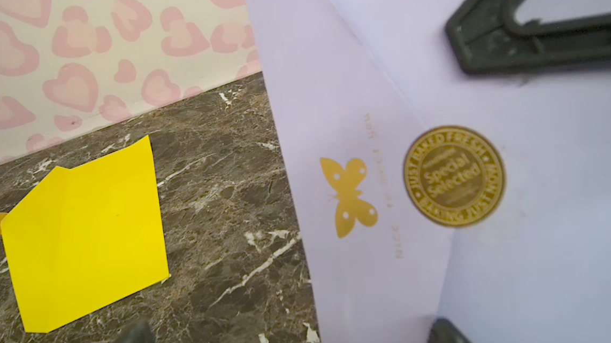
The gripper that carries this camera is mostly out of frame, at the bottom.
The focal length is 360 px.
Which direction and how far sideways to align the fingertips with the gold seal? That's 4.1 cm right.
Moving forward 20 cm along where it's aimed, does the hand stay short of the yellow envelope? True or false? True
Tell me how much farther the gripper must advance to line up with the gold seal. Roughly 1.4 cm ahead of the tips.
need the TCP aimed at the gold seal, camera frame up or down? The answer is up.
